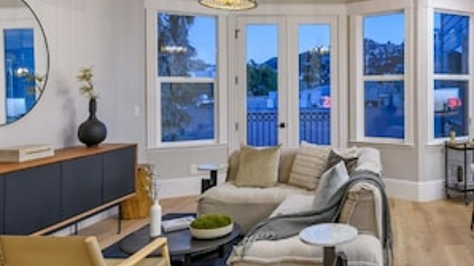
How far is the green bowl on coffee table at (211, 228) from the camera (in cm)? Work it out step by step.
Opposite edges: (189, 230), (234, 222)
Real size ≈ 32.1 cm
Size in the image = √((234 − 189)² + (230 − 222)²) = 46 px
Focal length ≈ 500 px
Depth = focal length × real size ÷ size in the image = 500 × 32.1 ÷ 46 = 348.9 cm
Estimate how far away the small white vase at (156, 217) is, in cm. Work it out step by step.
Opposite edges: (156, 201), (155, 237)
Real size ≈ 24.7 cm
Size in the image = √((156 − 155)² + (237 − 201)²) = 36 px
Depth = focal length × real size ÷ size in the image = 500 × 24.7 ÷ 36 = 343.1 cm
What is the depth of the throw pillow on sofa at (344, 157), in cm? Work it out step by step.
Opposite edges: (324, 169), (360, 150)
Real size ≈ 37.8 cm
Size in the image = √((360 − 324)² + (169 − 150)²) = 41 px
Depth = focal length × real size ÷ size in the image = 500 × 37.8 ÷ 41 = 461.0 cm
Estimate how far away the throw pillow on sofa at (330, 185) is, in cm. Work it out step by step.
Opposite edges: (345, 163), (312, 208)
Real size ≈ 40.6 cm
Size in the image = √((345 − 312)² + (208 − 163)²) = 56 px
Depth = focal length × real size ÷ size in the image = 500 × 40.6 ÷ 56 = 362.5 cm
